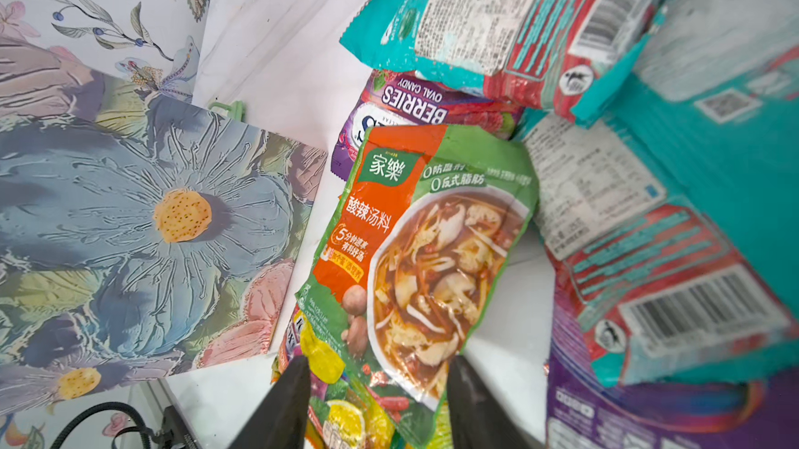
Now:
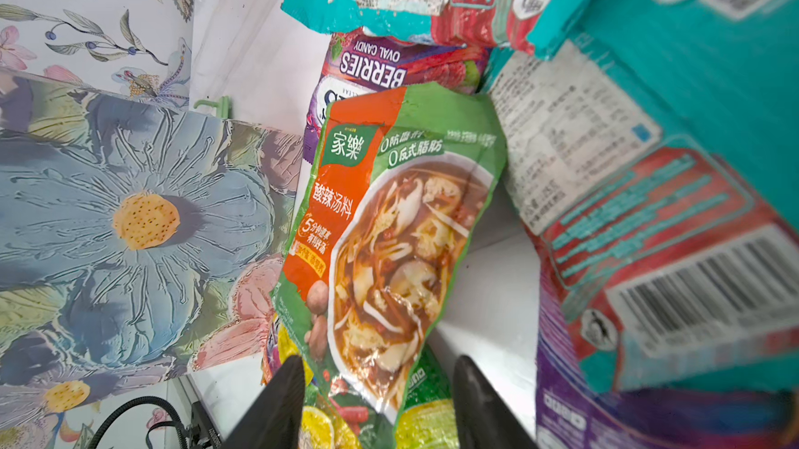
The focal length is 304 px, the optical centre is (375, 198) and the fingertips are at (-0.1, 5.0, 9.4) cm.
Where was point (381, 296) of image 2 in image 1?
[426, 301]
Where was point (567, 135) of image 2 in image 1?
[592, 185]
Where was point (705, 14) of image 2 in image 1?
[697, 115]
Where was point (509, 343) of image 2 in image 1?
[521, 351]
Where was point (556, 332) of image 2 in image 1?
[569, 339]
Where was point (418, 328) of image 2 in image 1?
[457, 330]
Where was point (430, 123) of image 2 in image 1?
[471, 159]
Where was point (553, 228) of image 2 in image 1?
[576, 255]
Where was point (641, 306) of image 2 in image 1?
[646, 317]
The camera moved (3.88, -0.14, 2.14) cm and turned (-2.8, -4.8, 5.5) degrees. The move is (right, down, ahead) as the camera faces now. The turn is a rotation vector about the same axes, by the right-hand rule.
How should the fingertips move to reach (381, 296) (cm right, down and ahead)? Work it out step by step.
In image 1: (426, 301)
Lens distortion: small
Without the rotation = (426, 301) rotated by (2.8, 4.8, -5.5) degrees = (461, 280)
Shift in x = 461 − 381 = 80 px
Pixels from centre = 461 − 375 = 86 px
Depth = (focal length × move right − pixels from centre × move ahead) / shift = (304 × 3.88 − 86 × 2.14) / 80 = (1179.52 − 184.04) / 80 = 995.48 / 80 = 12.4 cm
Right of the camera ≈ 0.3 cm
Down from the camera ≈ 3.7 cm
From the fingertips = (right, down, depth) − fingertips = (0.3, 3.7, 12.4) − (-0.1, 5.0, 9.4) = (0.4, -1.3, 3.0) cm
Would closing now pinch that exact spot? no
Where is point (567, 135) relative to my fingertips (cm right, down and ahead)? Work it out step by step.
In image 1: (592, 185)
Lens distortion: small
Without the rotation = (592, 185) rotated by (2.8, 4.8, -5.5) degrees = (631, 145)
Shift in x = 631 − 567 = 64 px
Pixels from centre = 631 − 375 = 256 px
Depth = (focal length × move right − pixels from centre × move ahead) / shift = (304 × 3.88 − 256 × 2.14) / 64 = (1179.52 − 547.84) / 64 = 631.68 / 64 = 9.9 cm
Right of the camera ≈ 6.2 cm
Down from the camera ≈ -1.9 cm
From the fingertips = (right, down, depth) − fingertips = (6.2, -1.9, 9.9) − (-0.1, 5.0, 9.4) = (6.3, -6.9, 0.5) cm
Would closing now pinch that exact spot? no
